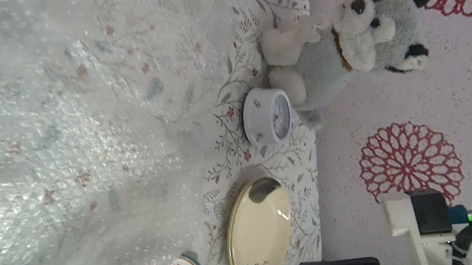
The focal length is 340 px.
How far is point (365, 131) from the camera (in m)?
0.723
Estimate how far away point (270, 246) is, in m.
0.548
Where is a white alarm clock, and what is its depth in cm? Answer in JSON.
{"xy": [268, 113], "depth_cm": 49.4}
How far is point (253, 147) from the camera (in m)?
0.544
